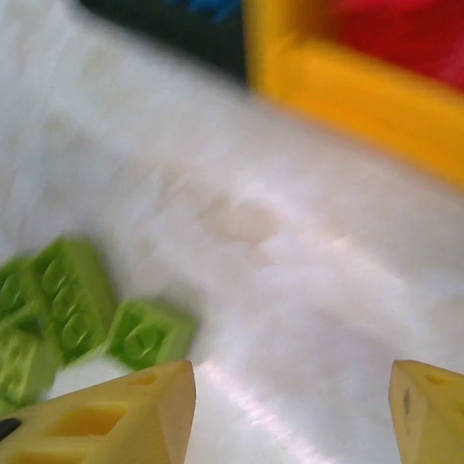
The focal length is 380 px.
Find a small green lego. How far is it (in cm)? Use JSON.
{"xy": [20, 362], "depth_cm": 20.5}
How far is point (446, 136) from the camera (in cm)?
12.3
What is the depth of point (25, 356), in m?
0.204
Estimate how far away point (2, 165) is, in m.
0.250
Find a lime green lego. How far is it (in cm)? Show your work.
Pixel: (149, 335)
Edge pixels: (113, 325), (186, 349)
Span in pixels = sqrt((186 - 113)^2 + (349 - 325)^2) = 77 px
Physical span: about 3.7 cm
Depth = focal length * physical span / span in pixels = 380 * 3.7 / 77 = 18.3 cm
